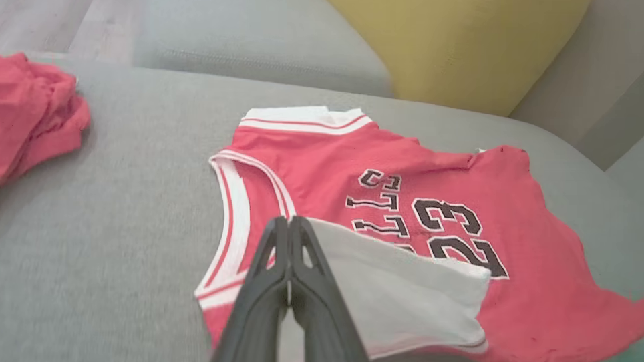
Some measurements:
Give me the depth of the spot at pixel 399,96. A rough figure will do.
33 inches
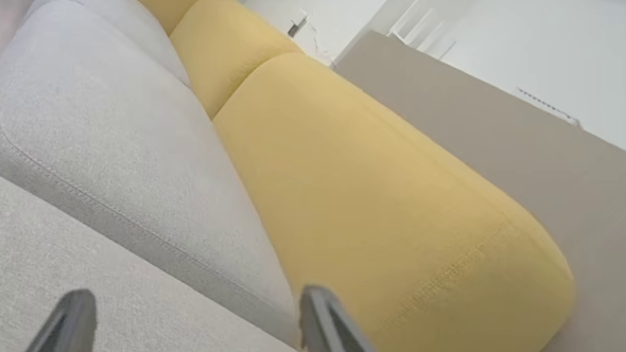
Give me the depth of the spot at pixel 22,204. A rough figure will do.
16 inches
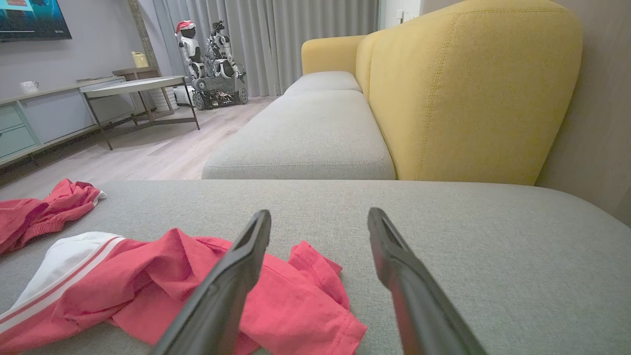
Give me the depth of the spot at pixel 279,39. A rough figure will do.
129 inches
